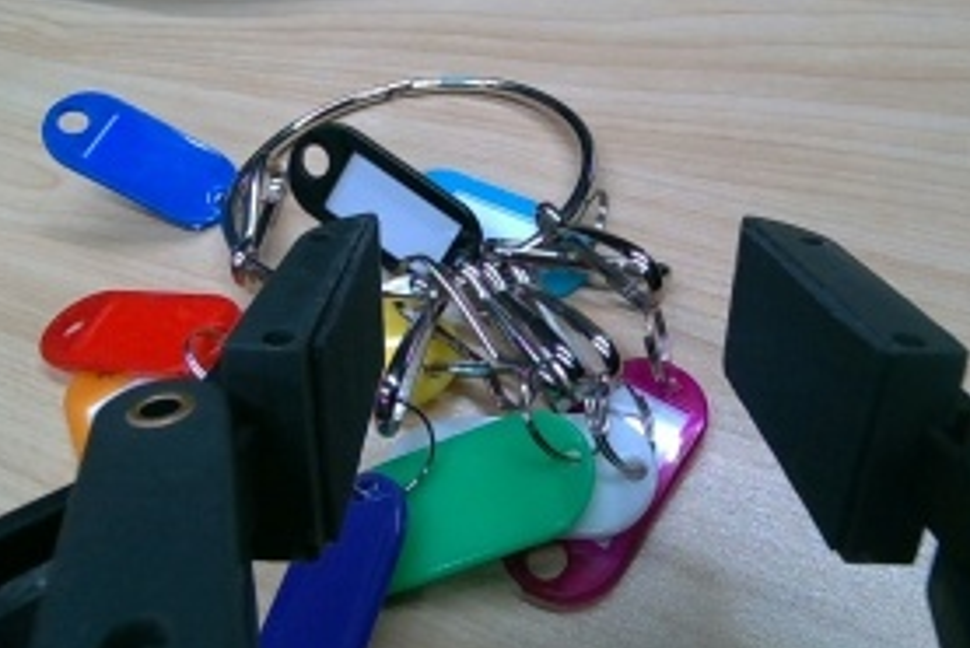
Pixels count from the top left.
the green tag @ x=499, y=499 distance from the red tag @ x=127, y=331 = 8.7 centimetres
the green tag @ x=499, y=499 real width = 2.0 centimetres
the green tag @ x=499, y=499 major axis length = 3.0 centimetres
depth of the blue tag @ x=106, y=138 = 17.6 centimetres
